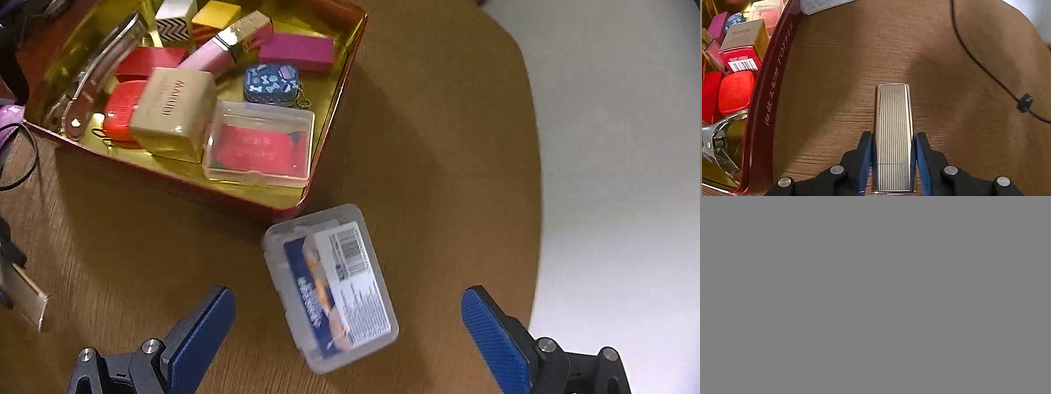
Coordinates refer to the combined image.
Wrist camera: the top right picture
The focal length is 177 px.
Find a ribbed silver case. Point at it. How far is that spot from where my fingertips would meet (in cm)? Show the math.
Where the fingertips would meet: at (893, 132), depth ≈ 13.1 cm
Ribbed silver case: at (893, 135), depth ≈ 10.9 cm
Forward = object depth − fingertip depth = 10.9 − 13.1 = -2.2 cm
Right of the fingertips ≈ 0.0 cm
Down from the fingertips ≈ -0.4 cm
Distance = √(forward² + right² + down²) = √((-2.2)² + 0.0² + (-0.4)²) = 2.2 cm
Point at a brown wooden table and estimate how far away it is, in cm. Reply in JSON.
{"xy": [953, 50], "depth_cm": 24.8}
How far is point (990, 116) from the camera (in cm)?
20.6
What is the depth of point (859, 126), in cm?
15.9
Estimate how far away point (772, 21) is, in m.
0.167
